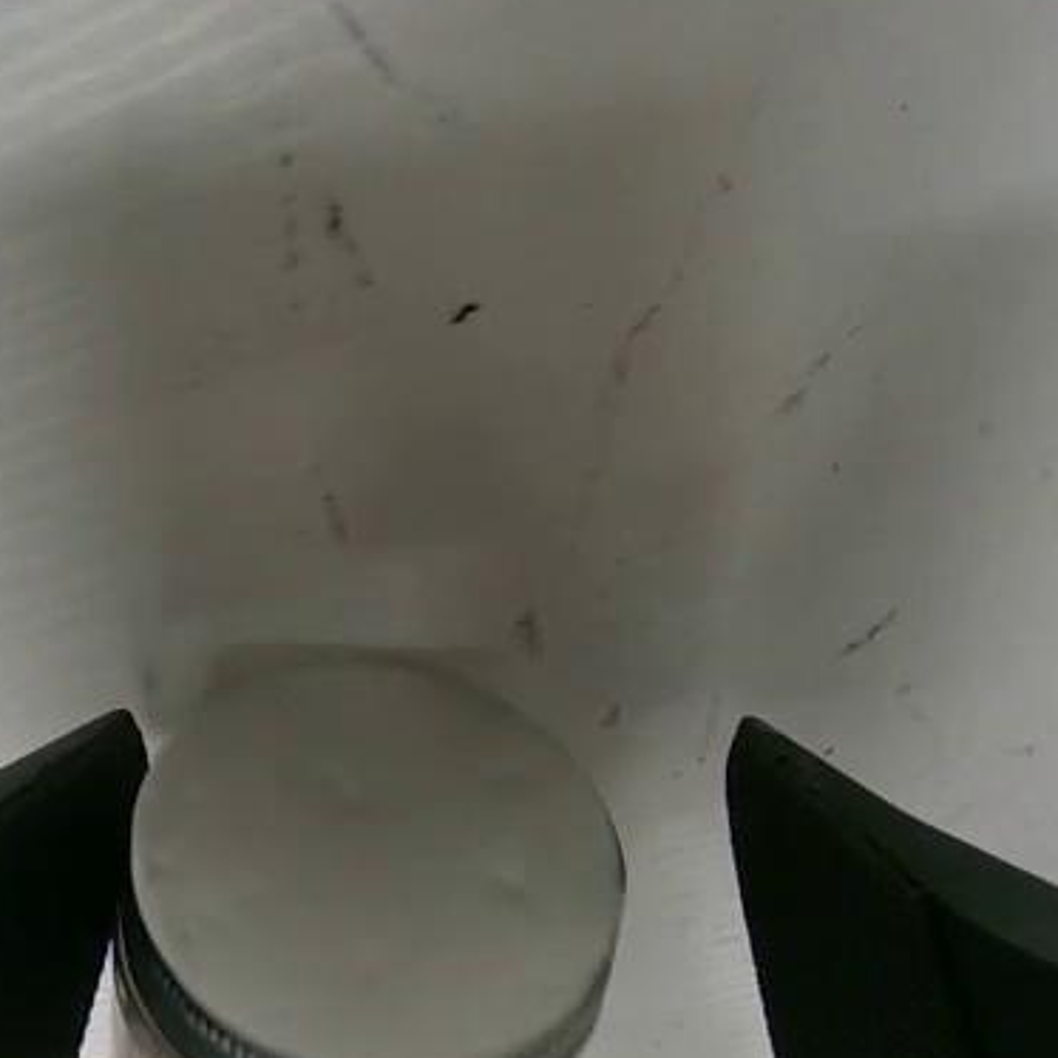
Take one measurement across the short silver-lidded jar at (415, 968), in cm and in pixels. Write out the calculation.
True size: about 5.3 cm
Endpoints: (117, 963), (607, 972)
Apparent size = sqrt((607 - 117)^2 + (972 - 963)^2) = 490 px
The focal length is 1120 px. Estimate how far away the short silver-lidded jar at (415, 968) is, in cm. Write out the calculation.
Distance = focal length * true size / apparent size = 1120 * 5.3 / 490 = 12.1 cm
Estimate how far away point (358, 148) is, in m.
0.102
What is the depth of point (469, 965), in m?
0.118
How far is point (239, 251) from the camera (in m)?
0.108
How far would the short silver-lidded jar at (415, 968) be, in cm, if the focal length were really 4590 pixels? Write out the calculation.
Distance = focal length * true size / apparent size = 4590 * 5.3 / 490 = 49.6 cm
